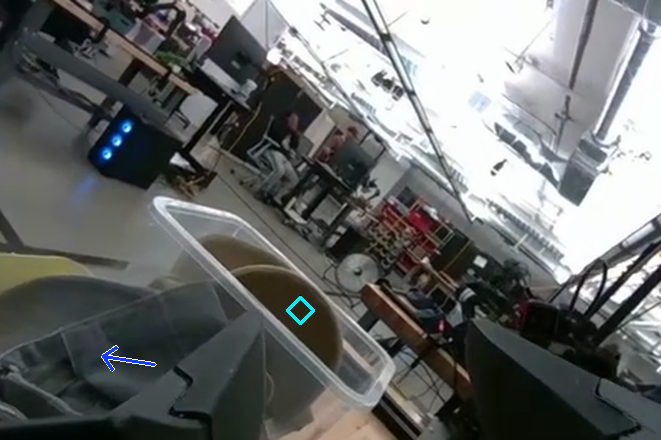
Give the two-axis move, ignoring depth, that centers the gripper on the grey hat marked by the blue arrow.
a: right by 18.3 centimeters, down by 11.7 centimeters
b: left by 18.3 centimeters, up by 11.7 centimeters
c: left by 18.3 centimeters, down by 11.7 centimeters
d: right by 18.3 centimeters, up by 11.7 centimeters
c
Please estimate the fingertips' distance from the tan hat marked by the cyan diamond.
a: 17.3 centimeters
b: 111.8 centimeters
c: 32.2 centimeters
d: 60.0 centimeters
c
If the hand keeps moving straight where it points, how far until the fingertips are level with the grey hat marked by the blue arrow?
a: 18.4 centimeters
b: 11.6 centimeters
a
